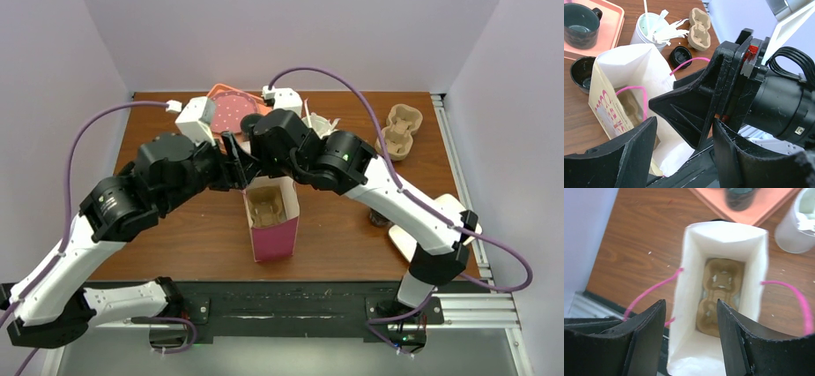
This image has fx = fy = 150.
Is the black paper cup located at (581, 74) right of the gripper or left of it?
Left

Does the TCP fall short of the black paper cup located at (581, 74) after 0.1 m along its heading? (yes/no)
Yes

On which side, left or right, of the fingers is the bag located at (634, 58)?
Left

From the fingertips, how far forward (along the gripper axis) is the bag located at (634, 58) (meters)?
Approximately 0.172 m

